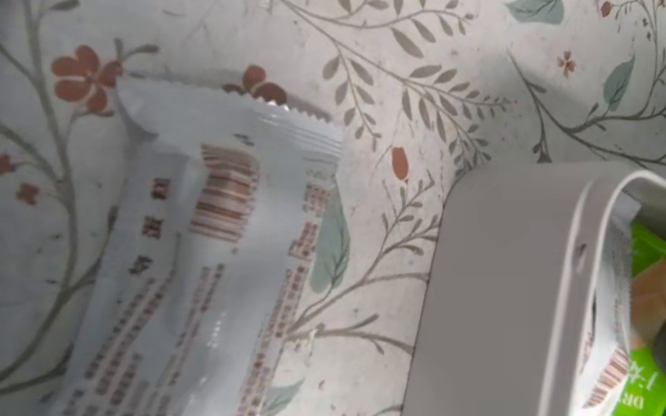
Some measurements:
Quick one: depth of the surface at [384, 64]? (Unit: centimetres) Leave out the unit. 15.8
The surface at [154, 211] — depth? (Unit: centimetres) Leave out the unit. 12.2
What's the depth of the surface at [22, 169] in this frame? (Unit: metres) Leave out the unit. 0.118
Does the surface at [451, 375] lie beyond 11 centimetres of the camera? Yes.
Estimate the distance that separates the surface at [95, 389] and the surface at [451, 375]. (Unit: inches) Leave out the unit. 3.6
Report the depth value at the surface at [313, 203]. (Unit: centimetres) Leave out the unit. 12.9
